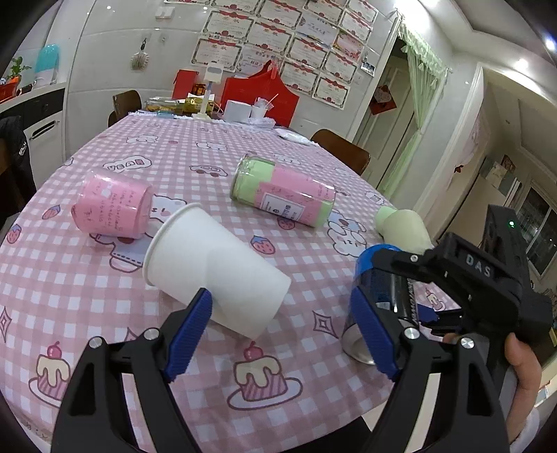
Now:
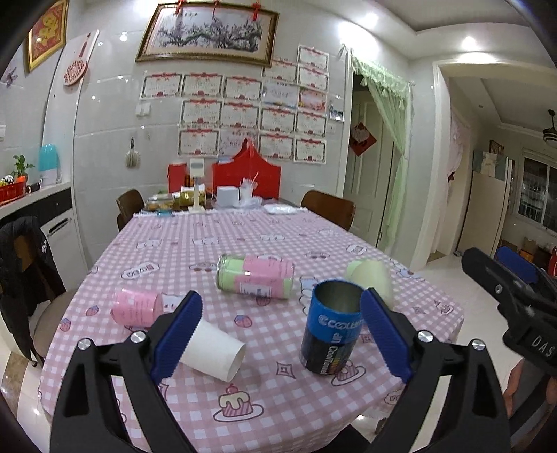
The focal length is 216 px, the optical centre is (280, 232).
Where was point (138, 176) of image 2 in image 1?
[141, 79]
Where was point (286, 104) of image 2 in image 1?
[320, 40]
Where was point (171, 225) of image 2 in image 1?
[171, 125]
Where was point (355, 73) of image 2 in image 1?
[399, 38]
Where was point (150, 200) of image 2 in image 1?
[151, 100]
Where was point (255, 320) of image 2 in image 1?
[278, 246]
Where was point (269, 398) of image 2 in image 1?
[308, 367]
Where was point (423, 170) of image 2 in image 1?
[435, 151]
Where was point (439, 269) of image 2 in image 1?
hidden
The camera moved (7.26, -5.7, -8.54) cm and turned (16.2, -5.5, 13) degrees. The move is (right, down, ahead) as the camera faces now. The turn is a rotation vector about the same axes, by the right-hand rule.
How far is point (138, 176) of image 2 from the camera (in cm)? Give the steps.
Match in image 1: (141, 79)
Lens distortion: too large to triangulate
Estimated depth ≈ 113.4 cm
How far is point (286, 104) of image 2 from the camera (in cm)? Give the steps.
Match in image 1: (320, 40)
Lens distortion: too large to triangulate
Estimated depth ≈ 134.0 cm
